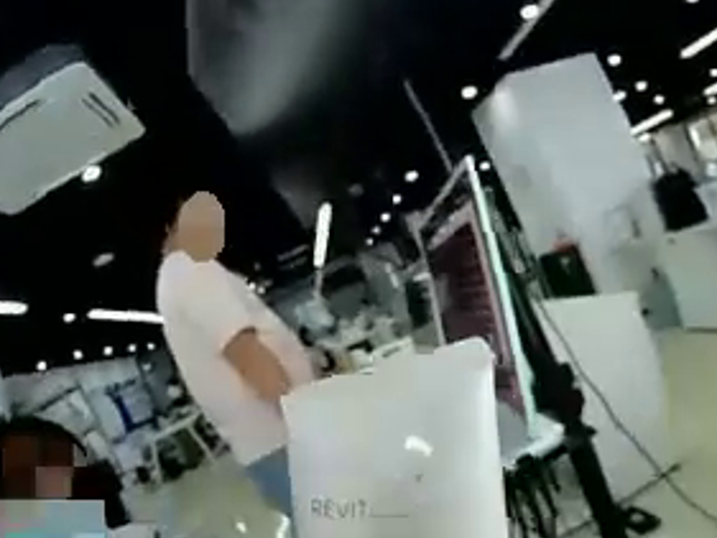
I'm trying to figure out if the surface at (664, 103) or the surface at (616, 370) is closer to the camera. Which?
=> surface at (616, 370)
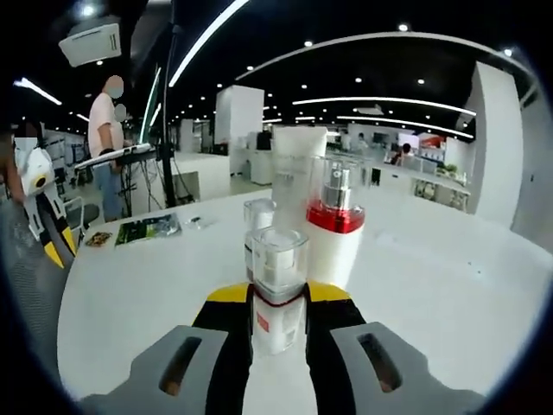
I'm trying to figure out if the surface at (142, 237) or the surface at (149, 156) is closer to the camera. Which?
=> surface at (142, 237)
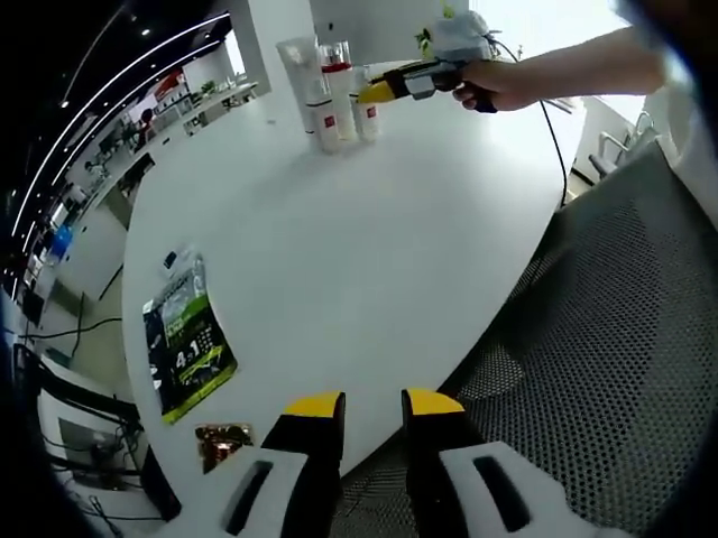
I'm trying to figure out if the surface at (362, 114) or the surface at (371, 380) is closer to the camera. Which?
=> surface at (371, 380)
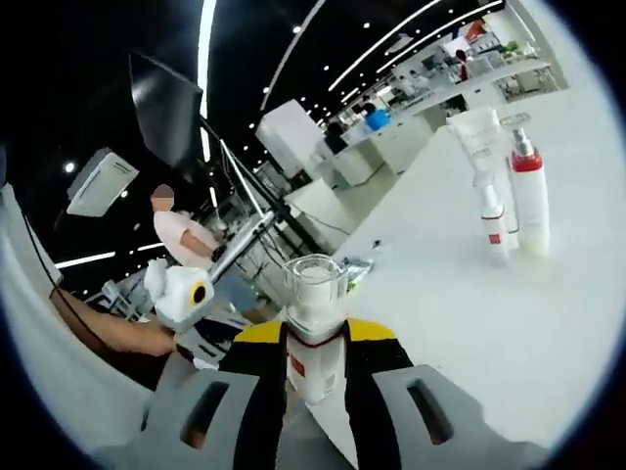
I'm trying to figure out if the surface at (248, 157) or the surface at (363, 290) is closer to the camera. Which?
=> surface at (363, 290)
